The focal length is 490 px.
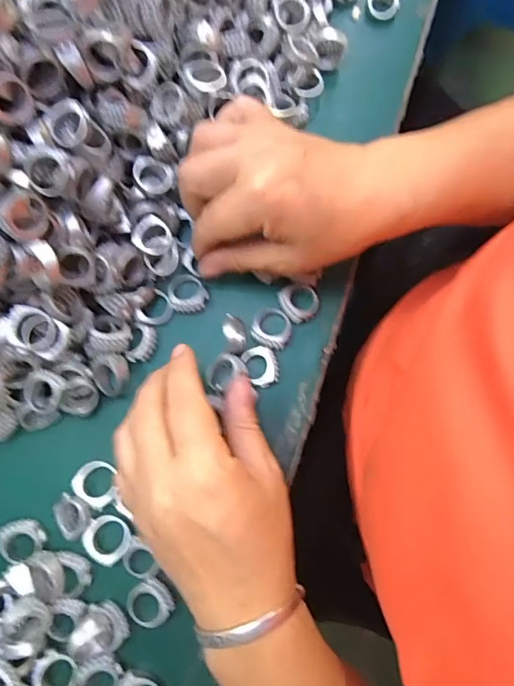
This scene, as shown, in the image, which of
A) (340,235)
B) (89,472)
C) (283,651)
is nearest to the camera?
(283,651)

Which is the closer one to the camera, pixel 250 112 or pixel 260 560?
pixel 260 560

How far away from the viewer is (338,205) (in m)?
0.250

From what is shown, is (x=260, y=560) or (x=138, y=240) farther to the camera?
(x=138, y=240)

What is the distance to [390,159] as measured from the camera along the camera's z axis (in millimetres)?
265

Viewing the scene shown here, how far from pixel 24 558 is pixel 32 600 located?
26 millimetres

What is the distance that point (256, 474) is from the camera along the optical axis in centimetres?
24.4

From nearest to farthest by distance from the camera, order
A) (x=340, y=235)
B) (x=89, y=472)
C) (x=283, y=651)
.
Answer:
(x=283, y=651) < (x=340, y=235) < (x=89, y=472)

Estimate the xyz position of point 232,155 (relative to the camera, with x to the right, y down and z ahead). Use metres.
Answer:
(-0.013, -0.098, 0.255)

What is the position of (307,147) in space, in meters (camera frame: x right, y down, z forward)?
(0.027, -0.103, 0.256)

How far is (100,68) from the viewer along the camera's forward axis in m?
0.277

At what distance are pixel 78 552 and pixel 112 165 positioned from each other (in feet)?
0.742

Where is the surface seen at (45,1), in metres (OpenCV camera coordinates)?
(-0.112, -0.181, 0.258)

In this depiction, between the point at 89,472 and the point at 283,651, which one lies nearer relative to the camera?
the point at 283,651

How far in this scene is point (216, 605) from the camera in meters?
0.224

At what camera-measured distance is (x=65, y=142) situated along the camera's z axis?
0.264 metres

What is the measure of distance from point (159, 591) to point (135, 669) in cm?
4.7

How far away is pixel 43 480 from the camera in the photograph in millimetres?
297

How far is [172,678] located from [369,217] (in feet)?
0.914

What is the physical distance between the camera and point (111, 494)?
286 millimetres

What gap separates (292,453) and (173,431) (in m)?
0.096

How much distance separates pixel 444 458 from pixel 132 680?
0.205 m

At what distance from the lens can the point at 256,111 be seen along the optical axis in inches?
10.68
